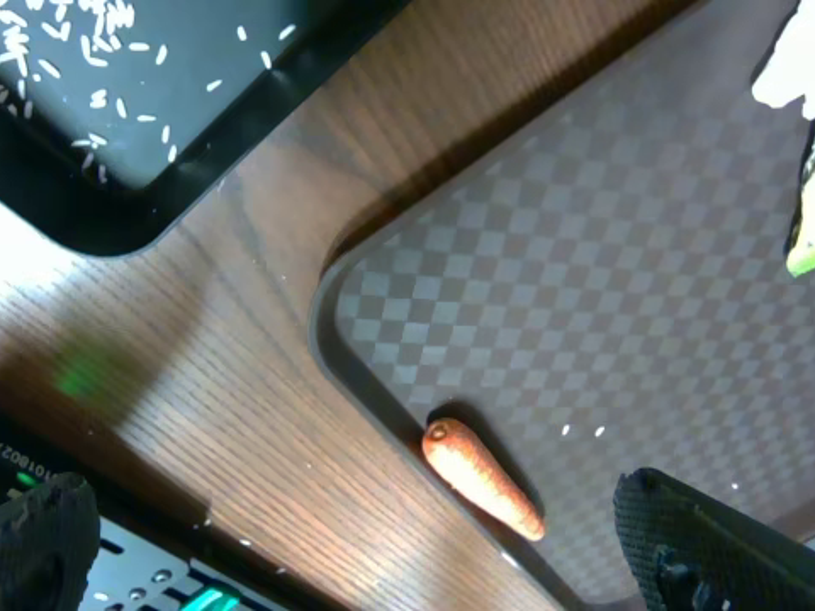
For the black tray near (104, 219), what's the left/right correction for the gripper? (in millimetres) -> 88 mm to the left, approximately.
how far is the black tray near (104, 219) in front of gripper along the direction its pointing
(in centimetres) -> 12.0 cm from the fingertips.
